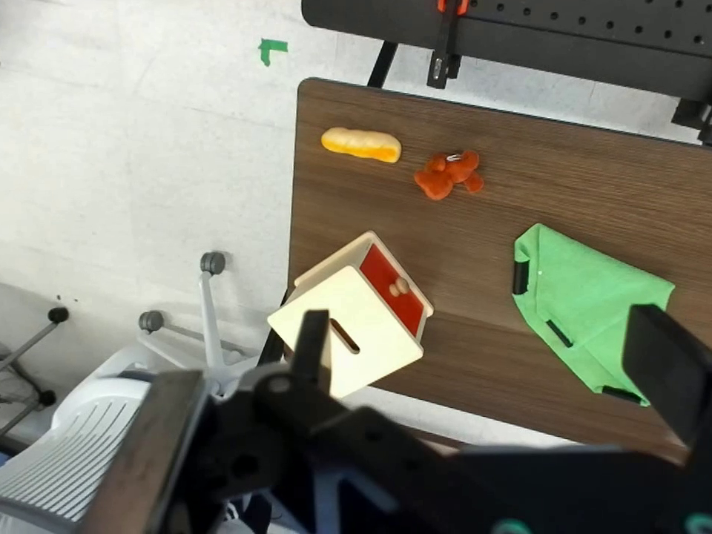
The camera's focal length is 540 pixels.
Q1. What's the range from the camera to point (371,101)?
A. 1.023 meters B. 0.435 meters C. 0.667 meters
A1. C. 0.667 meters

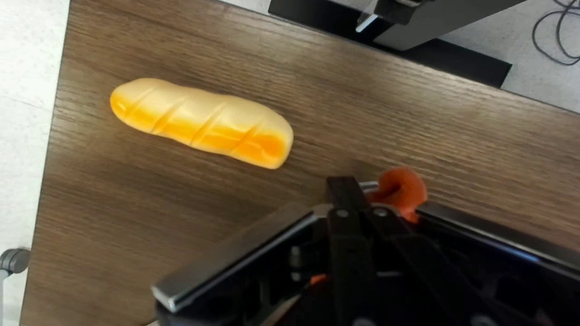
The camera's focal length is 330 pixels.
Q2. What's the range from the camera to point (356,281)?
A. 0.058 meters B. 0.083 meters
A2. B. 0.083 meters

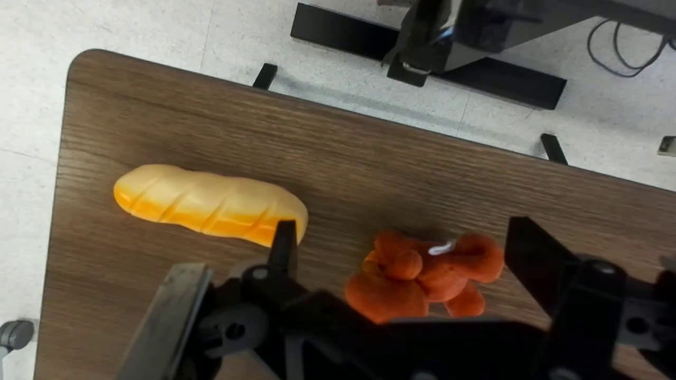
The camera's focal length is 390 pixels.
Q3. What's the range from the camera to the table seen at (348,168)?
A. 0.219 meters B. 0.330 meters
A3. A. 0.219 meters

